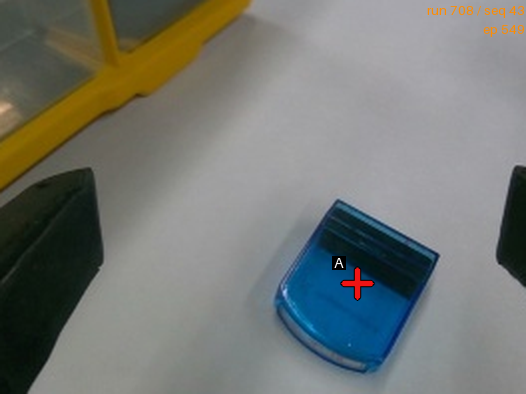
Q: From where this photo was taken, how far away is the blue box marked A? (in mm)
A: 178 mm
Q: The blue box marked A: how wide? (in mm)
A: 49 mm
